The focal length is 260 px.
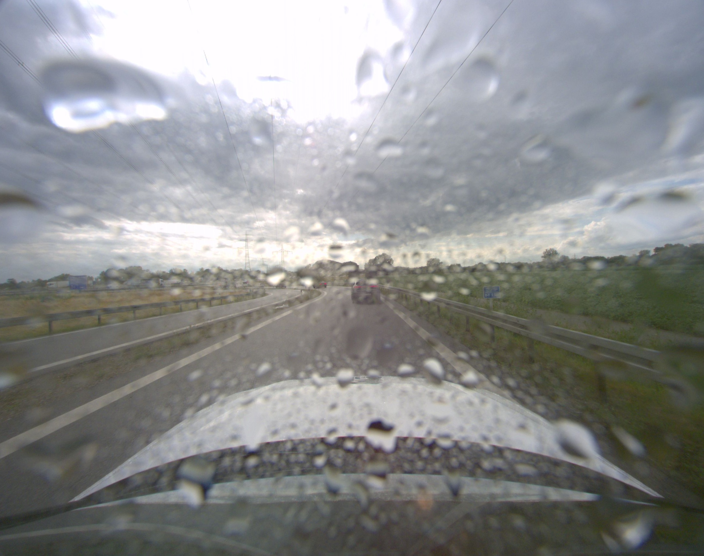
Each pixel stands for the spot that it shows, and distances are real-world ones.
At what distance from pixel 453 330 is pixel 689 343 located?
475 inches

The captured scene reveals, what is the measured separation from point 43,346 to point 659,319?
87.3 feet

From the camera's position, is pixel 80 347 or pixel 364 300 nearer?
pixel 80 347

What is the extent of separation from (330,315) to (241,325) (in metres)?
3.46

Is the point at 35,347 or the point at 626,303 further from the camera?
the point at 626,303

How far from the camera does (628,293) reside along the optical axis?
2881cm

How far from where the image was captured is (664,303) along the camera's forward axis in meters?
19.7

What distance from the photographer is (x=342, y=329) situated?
785cm

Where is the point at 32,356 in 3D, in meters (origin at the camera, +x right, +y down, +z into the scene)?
(-7.84, 1.90, 6.36)

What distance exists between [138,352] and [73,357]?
4.16 feet

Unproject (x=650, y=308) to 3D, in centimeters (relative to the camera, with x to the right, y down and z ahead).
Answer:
(1942, 212, 1744)

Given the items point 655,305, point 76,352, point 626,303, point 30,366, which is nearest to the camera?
point 30,366

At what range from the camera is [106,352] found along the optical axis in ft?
20.5

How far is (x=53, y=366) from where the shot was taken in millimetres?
5314

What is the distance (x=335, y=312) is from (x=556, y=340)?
9155mm

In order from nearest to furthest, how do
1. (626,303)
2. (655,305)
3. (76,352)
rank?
(76,352)
(655,305)
(626,303)

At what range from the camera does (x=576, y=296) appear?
84.9 feet

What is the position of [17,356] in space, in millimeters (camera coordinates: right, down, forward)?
(-8324, 1940, 6465)

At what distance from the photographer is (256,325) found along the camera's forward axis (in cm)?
879

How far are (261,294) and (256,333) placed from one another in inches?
1393

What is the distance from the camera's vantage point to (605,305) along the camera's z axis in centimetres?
1914

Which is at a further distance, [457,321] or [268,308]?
[268,308]

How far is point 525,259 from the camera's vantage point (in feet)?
23.5
